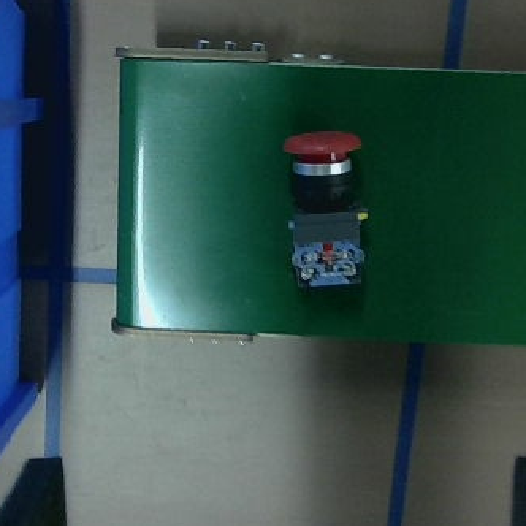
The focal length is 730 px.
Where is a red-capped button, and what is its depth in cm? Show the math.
Position in the image: (314, 146)
Edge pixels: (284, 147), (360, 147)
Span in pixels = 360 - 284 = 76 px
Actual span: about 4.1 cm
Depth = focal length * actual span / span in pixels = 730 * 4.1 / 76 = 39.4 cm
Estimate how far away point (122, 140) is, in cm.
40.1
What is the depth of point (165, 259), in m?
0.413
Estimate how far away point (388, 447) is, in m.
0.503
